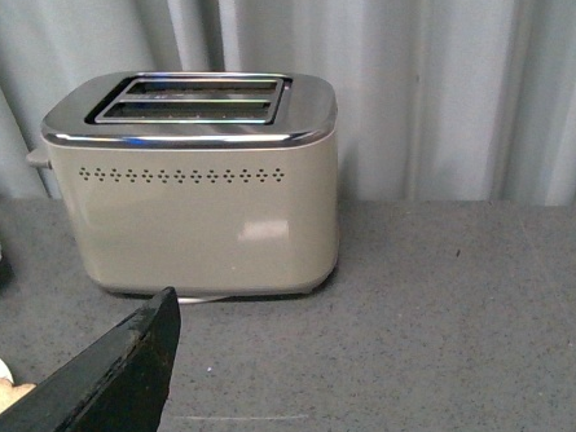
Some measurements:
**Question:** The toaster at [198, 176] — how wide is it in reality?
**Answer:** 9.4 in wide.

